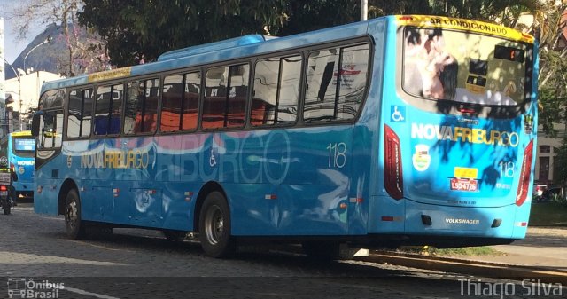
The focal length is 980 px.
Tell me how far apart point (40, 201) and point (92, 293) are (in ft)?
38.8

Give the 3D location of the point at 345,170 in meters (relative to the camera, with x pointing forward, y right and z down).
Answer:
(13.32, 0.85, 0.29)

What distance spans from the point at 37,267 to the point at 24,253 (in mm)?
2585

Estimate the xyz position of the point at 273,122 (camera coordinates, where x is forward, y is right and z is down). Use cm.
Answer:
(1495, -16, -41)

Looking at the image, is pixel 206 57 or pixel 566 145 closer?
pixel 206 57

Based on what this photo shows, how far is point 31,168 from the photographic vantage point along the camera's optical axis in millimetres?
45281

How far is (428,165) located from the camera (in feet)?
42.1

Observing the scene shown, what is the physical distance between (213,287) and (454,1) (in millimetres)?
13342

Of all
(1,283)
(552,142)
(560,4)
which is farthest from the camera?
(552,142)

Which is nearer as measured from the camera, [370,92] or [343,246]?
[370,92]

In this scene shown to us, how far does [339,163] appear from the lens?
44.2 feet

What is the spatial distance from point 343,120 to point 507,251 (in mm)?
5847

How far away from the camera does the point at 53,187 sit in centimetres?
2166

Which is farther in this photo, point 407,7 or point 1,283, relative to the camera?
point 407,7

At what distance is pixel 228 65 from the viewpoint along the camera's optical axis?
16.3 m

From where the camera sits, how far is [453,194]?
1296 cm

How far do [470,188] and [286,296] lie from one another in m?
3.44

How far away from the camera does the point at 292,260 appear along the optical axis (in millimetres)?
16922

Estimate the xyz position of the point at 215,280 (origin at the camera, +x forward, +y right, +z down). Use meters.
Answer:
(12.63, -0.87, 1.69)

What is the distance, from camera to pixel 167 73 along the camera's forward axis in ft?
58.7

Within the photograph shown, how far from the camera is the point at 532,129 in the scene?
45.8 ft

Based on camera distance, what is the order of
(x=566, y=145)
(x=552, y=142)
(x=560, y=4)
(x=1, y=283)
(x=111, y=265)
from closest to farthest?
(x=1, y=283) < (x=111, y=265) < (x=560, y=4) < (x=566, y=145) < (x=552, y=142)

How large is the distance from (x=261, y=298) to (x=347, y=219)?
2713mm
